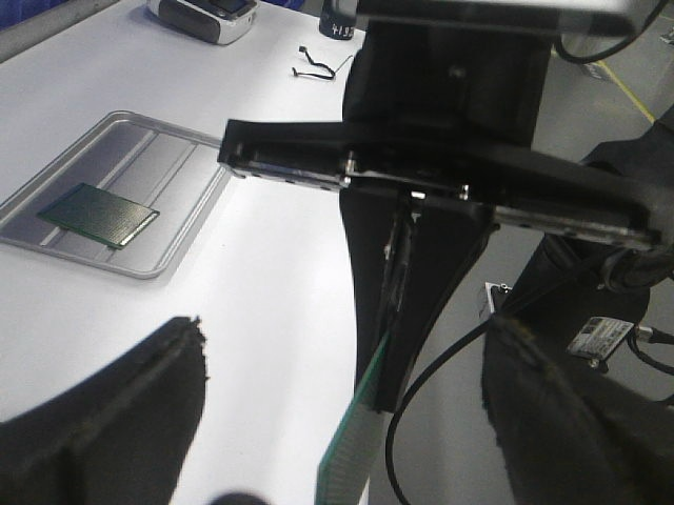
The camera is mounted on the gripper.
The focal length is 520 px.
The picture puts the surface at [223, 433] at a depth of 33 centimetres.
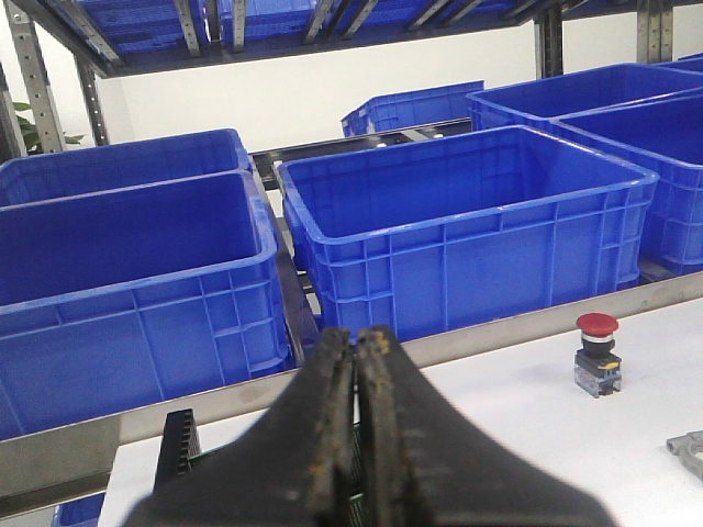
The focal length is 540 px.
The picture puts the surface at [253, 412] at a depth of 61 centimetres.
